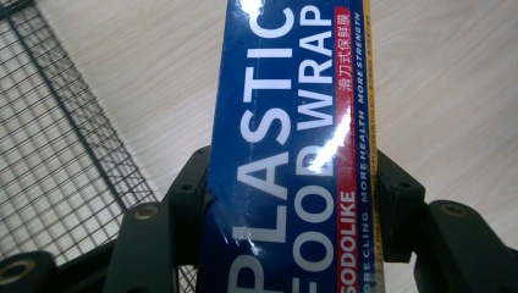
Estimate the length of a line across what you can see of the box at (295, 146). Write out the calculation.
Physical span ≈ 4.8 cm
Edge pixels: (213, 146), (375, 146)
Apparent span = 375 − 213 = 162 px
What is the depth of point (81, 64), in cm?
25.4
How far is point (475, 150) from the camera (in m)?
0.265
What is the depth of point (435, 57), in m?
0.276
